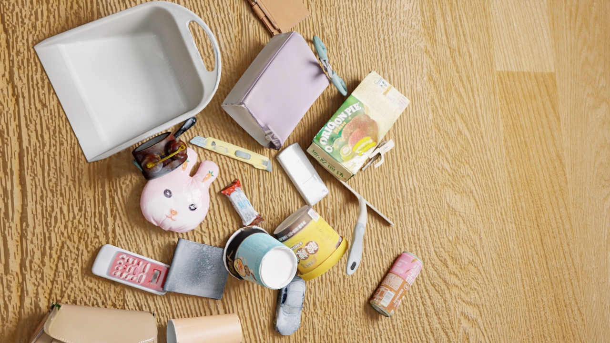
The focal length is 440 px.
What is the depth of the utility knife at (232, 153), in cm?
87.5
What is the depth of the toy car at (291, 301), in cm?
89.2
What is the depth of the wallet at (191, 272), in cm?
81.9
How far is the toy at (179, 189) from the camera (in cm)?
80.8
